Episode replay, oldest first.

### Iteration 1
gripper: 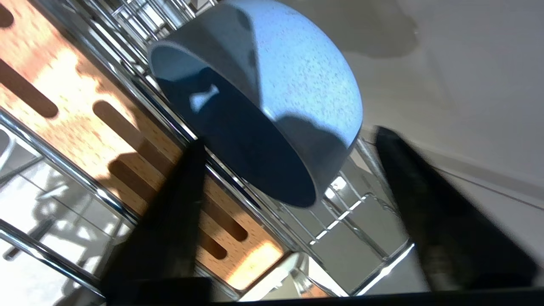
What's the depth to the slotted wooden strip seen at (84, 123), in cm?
12.9

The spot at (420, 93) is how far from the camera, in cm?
26.6

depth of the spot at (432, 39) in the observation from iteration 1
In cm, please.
21.1

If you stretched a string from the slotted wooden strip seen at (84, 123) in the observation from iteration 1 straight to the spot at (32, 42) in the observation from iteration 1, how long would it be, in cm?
3.7


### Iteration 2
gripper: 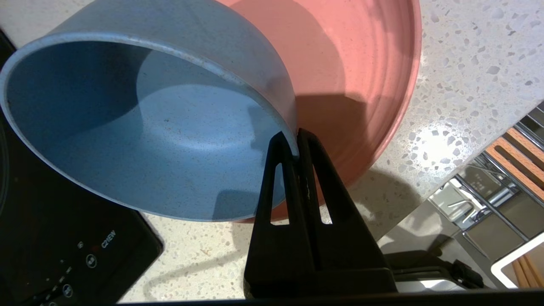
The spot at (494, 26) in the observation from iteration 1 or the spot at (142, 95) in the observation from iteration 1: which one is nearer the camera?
spot at (142, 95) in the observation from iteration 1

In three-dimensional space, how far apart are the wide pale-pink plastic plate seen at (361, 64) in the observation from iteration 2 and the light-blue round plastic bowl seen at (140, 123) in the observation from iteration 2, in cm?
13.9

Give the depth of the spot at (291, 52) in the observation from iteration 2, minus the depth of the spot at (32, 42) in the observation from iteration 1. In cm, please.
6.4

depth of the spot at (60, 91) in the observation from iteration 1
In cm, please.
12.3

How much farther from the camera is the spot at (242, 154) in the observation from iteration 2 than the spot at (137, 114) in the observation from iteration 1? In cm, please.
4.1

